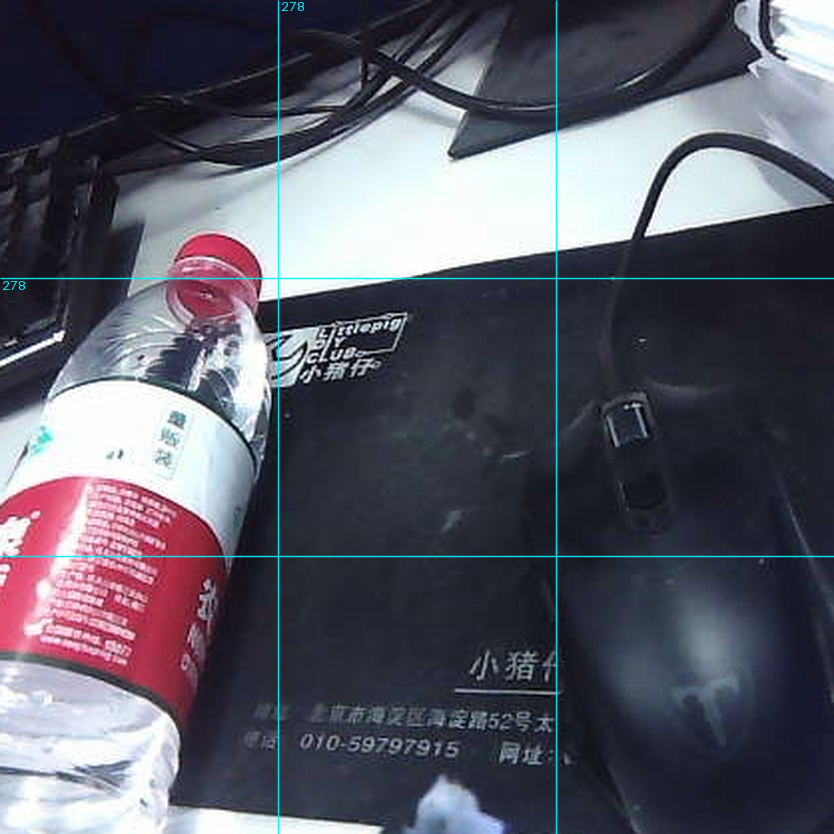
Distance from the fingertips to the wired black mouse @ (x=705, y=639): 9 cm.
